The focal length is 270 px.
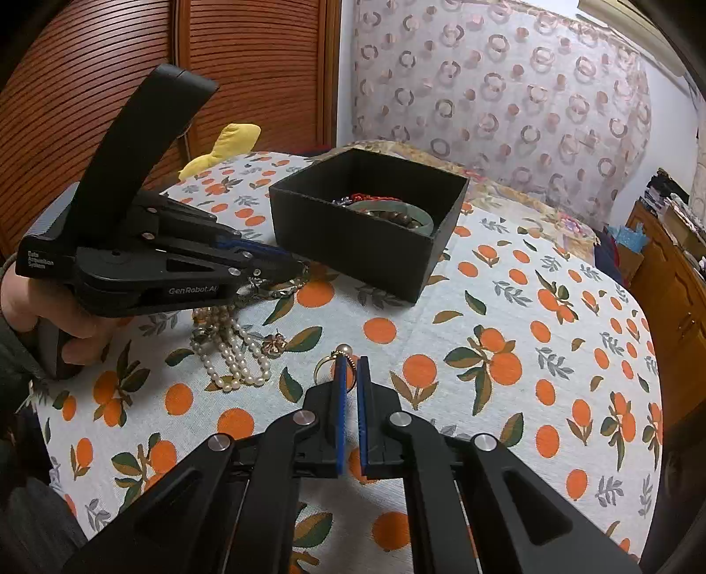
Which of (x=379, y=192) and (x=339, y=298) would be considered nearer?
(x=339, y=298)

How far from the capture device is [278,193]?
184mm

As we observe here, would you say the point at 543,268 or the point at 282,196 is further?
the point at 543,268

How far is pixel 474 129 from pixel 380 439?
211.2 centimetres

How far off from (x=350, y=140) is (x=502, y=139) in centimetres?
128.1

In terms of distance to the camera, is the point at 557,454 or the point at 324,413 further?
the point at 557,454

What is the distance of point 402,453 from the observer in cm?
6.8

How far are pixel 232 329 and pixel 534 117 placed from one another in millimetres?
2103

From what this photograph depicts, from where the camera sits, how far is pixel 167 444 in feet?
0.359

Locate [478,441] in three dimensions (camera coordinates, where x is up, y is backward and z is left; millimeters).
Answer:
(-41, -63, -36)

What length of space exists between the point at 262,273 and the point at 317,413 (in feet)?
0.355

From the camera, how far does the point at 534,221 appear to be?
35.72 inches

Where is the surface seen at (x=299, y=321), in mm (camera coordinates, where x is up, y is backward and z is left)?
(-15, -175, 34)

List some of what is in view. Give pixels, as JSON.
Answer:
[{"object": "green-beaded metal chain necklace", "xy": [282, 282]}, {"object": "thin gold pearl-topped ring", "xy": [345, 349]}]

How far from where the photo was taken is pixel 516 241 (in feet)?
0.846

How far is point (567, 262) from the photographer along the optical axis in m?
0.241

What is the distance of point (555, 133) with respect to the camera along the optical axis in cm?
119.3

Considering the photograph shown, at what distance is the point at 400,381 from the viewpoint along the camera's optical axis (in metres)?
0.148
